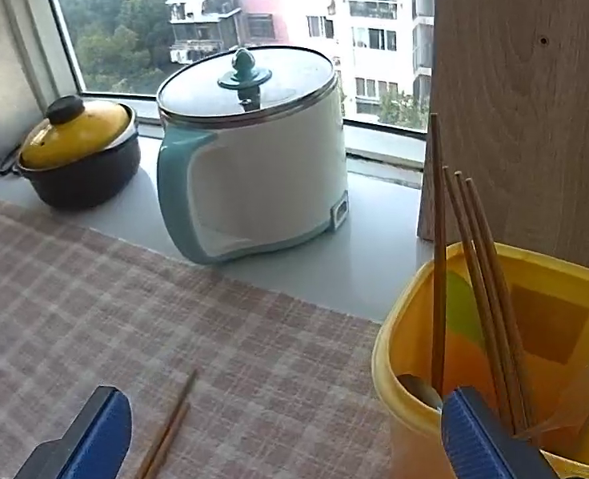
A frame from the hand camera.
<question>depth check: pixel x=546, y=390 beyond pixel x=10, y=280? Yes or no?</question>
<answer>No.</answer>
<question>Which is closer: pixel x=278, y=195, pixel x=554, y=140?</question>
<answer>Pixel x=554, y=140.</answer>
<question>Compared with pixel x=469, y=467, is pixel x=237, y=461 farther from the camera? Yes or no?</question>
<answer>Yes.</answer>
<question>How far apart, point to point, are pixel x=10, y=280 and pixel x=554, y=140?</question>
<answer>Approximately 559 millimetres.</answer>
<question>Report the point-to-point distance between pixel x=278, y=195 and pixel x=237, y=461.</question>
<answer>Approximately 224 millimetres.</answer>
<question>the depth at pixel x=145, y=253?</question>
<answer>Approximately 493 millimetres.</answer>
